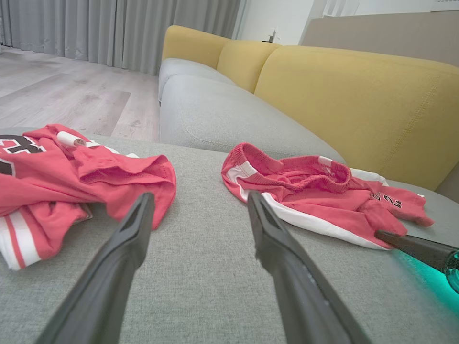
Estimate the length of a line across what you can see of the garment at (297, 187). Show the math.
True span ≈ 23.0 cm
Endpoints: (224, 164), (397, 219)
Apparent span = sqrt((397 - 224)^2 + (219 - 164)^2) = 182 px
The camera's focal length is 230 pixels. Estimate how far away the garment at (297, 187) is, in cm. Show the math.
Depth = focal length * true span / apparent span = 230 * 23.0 / 182 = 29.1 cm
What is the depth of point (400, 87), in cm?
65.2
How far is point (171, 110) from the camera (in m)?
0.899
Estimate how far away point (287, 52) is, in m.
1.314
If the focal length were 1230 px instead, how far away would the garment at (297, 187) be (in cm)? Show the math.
Depth = focal length * true span / apparent span = 1230 * 23.0 / 182 = 155.4 cm
